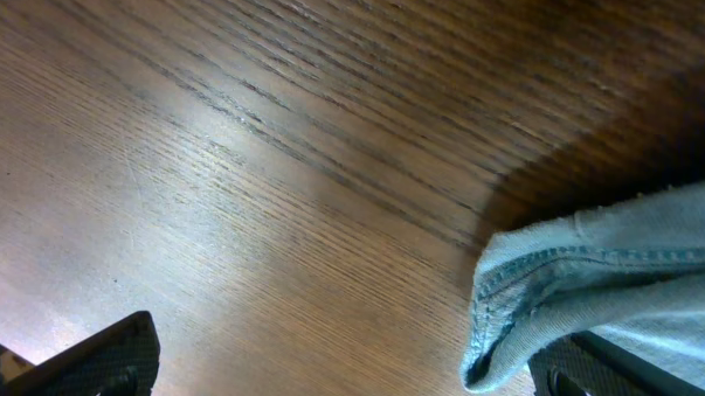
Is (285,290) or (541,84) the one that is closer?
(541,84)

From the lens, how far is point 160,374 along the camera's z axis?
23.5 centimetres

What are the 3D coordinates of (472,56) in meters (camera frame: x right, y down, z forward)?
(0.022, -0.026, 0.069)

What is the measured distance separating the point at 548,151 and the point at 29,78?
0.497 feet

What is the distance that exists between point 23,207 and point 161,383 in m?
0.141

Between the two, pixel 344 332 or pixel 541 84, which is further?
pixel 344 332

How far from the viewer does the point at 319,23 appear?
0.247 feet

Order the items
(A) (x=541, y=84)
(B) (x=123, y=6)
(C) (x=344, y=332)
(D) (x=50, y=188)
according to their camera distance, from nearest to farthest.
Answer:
(A) (x=541, y=84), (B) (x=123, y=6), (C) (x=344, y=332), (D) (x=50, y=188)

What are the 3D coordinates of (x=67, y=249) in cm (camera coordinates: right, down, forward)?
(-13.9, 2.5, 18.1)

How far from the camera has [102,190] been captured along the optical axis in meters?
0.140

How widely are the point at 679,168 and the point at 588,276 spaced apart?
0.026m

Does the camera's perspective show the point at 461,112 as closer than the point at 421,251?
Yes

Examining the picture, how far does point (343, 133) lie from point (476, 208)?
1.37 inches

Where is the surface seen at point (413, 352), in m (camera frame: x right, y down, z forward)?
(0.020, 0.050, 0.124)

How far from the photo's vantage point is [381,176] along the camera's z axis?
9.1cm

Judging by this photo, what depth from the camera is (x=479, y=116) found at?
7.4cm

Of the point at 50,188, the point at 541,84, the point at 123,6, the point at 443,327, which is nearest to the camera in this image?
the point at 541,84

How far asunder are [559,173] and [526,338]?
0.041 m

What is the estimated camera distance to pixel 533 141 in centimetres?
7.3

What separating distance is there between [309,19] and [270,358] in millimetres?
141

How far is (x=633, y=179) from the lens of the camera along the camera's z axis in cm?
7.1

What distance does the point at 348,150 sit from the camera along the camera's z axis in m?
0.090

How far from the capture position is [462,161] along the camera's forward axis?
8.1 centimetres
